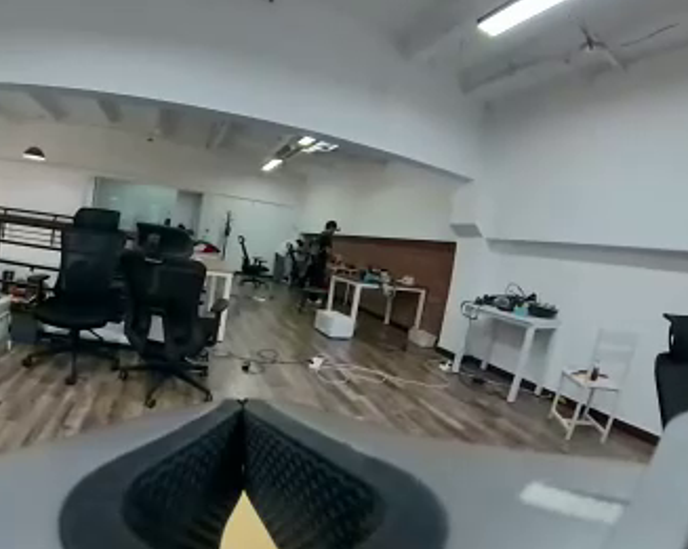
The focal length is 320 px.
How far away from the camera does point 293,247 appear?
17.427 ft

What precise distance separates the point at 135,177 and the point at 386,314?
4.677m

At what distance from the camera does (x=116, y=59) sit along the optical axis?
1787 mm

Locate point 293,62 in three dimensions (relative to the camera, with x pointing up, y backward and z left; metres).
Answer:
(1.954, -2.553, 0.364)

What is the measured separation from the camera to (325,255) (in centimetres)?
521.2

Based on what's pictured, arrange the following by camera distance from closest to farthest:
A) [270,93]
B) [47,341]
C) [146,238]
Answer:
1. [146,238]
2. [47,341]
3. [270,93]

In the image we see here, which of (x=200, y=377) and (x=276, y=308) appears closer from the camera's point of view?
(x=200, y=377)

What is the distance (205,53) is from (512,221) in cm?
362.4

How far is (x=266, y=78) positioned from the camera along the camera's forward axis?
2453 millimetres

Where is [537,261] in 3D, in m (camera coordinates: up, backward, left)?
(0.108, -3.505, -2.150)

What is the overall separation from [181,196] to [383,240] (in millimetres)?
3487

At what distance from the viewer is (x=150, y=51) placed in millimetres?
1914

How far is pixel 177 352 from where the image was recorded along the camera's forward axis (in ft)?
5.275

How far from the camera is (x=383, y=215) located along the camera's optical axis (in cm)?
561.7

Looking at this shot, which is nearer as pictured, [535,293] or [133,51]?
[133,51]

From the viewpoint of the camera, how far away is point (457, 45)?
9.793 ft

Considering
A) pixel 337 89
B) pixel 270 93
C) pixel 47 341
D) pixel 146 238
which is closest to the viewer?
pixel 146 238

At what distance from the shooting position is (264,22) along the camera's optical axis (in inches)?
92.58

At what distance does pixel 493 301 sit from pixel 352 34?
310.2 cm

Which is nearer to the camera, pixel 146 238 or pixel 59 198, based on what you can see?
pixel 146 238

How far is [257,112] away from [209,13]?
104.8 cm

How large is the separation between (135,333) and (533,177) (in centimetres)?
402.5

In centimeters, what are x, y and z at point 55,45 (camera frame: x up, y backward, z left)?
(191.7, -148.5, 222.1)
